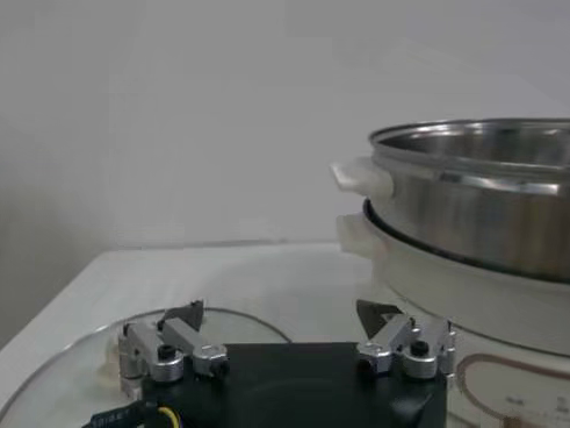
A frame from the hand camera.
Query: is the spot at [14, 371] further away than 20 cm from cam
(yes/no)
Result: Yes.
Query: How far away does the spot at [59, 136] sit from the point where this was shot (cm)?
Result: 62.1
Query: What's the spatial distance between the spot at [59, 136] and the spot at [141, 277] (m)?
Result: 0.282
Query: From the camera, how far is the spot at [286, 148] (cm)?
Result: 64.1
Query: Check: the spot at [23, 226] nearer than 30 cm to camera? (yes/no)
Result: No.
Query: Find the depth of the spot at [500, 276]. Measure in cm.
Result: 25.9
